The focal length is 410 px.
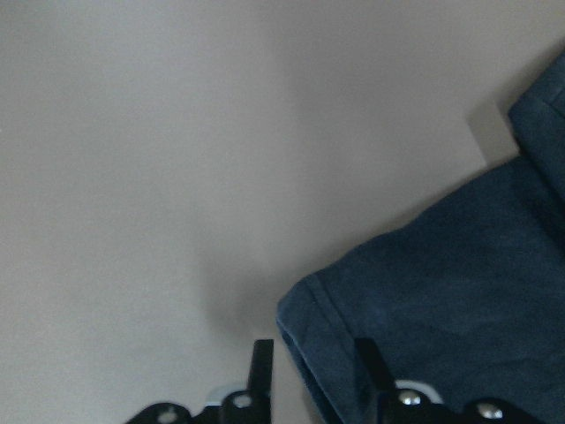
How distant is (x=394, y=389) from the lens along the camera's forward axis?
120 mm

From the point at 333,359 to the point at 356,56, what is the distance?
157 millimetres

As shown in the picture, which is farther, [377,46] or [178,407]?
[377,46]

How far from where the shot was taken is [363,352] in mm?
147

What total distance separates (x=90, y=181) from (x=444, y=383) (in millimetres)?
202

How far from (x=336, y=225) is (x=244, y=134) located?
2.60 inches

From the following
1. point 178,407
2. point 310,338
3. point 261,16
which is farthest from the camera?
point 261,16

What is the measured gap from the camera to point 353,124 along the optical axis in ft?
0.705

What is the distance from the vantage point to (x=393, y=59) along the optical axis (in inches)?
8.74

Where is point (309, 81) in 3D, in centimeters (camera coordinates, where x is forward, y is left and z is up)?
(21.6, -1.4, 7.0)

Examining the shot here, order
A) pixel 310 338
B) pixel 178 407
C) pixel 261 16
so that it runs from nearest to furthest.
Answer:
pixel 178 407
pixel 310 338
pixel 261 16

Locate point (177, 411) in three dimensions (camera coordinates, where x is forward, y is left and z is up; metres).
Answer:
(0.109, 0.028, -0.052)

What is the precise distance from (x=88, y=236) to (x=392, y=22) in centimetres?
19.4

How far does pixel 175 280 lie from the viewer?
198 millimetres

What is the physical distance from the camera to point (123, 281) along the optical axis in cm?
19.7

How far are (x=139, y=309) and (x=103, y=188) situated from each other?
2.40 inches

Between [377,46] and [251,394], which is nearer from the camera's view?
[251,394]

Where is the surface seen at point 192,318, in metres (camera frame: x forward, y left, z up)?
(0.198, 0.043, -0.050)

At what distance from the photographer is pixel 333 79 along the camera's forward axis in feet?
0.714

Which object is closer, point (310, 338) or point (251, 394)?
point (251, 394)

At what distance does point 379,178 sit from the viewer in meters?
0.214

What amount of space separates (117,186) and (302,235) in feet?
0.306

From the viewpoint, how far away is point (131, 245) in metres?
0.197
